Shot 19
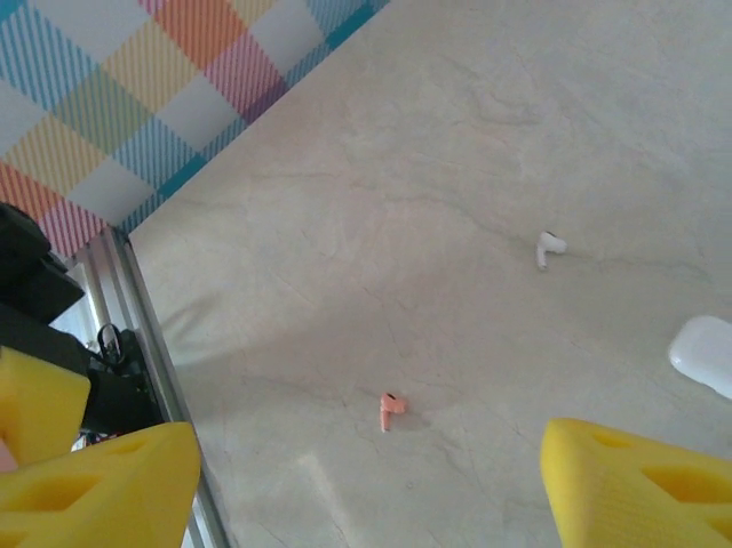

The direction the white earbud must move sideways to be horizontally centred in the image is left.
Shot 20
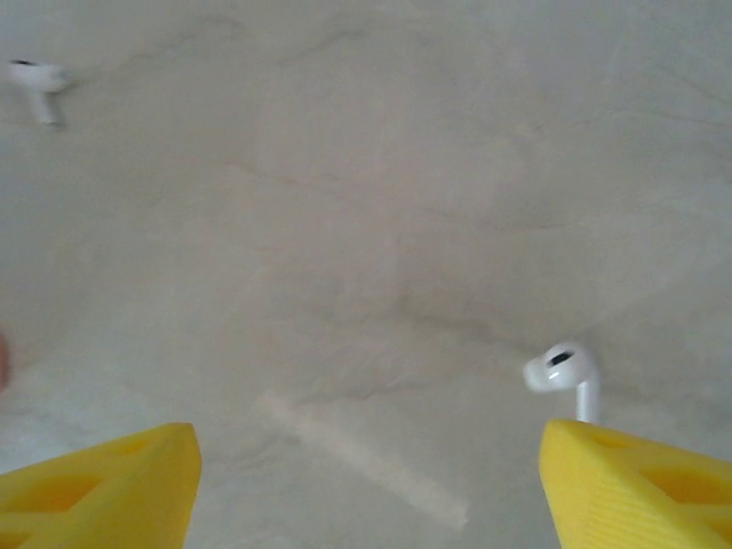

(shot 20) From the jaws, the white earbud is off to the left as seen in the photo.
